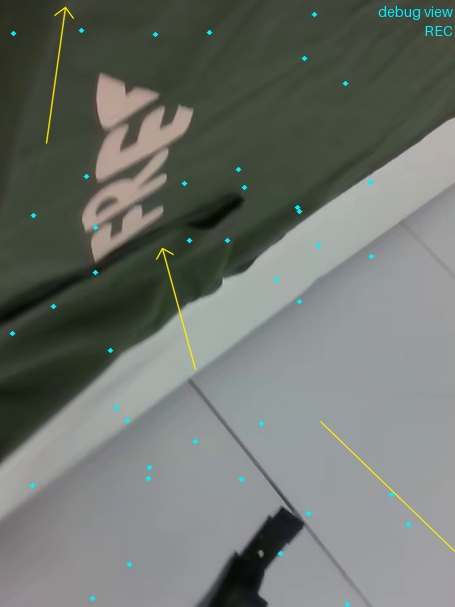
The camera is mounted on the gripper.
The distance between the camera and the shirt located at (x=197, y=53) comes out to 29 cm.
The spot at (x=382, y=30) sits 41 cm from the camera.
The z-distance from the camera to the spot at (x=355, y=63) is 42 cm.
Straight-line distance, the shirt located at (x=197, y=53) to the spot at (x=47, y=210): 9 cm.
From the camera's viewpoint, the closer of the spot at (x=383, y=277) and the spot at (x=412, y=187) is the spot at (x=412, y=187).
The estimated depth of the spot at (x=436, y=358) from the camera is 100 cm.
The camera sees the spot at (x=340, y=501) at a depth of 92 cm.
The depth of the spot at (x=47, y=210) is 31 cm.
